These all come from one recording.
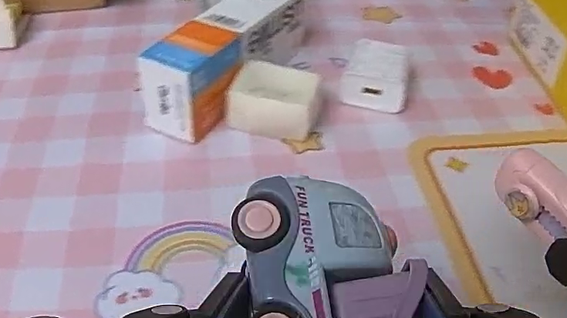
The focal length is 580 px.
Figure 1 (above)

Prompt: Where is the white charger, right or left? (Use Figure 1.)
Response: right

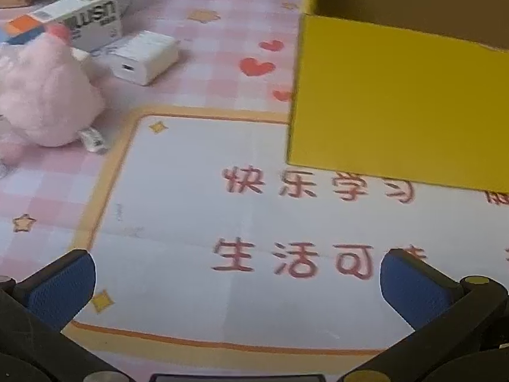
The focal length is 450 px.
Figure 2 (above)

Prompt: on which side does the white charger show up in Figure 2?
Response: left

